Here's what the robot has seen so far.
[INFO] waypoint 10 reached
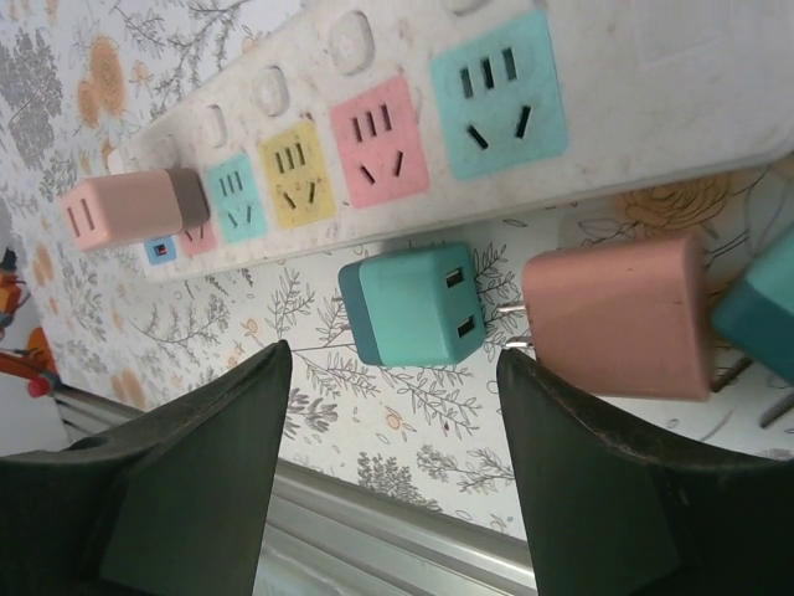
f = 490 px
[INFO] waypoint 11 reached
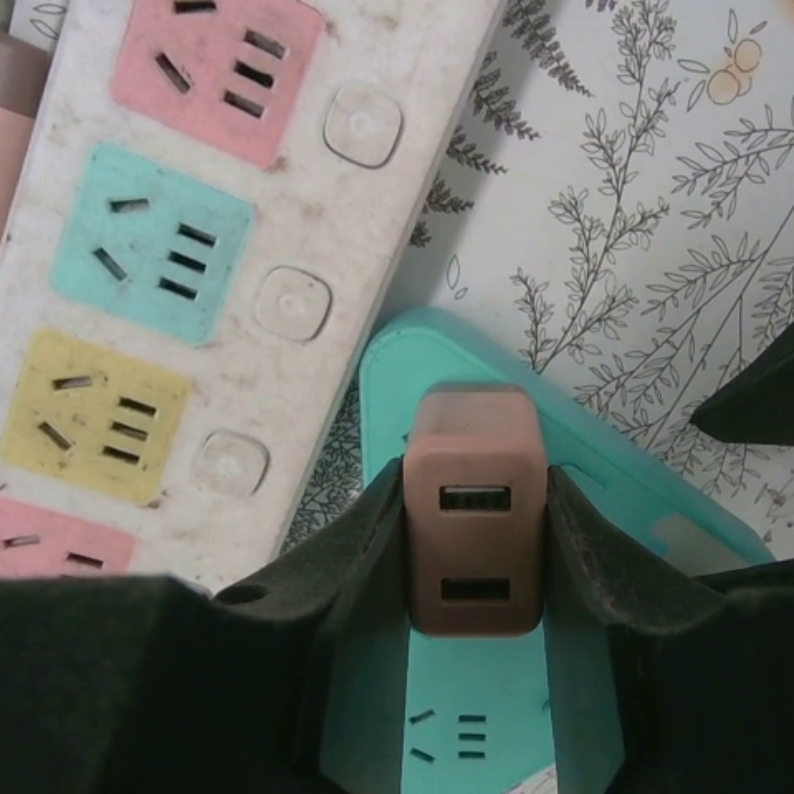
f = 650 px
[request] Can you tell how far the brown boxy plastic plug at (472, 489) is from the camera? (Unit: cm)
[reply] 11.9 cm or so.
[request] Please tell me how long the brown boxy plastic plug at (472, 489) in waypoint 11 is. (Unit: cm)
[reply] Approximately 5.2 cm.
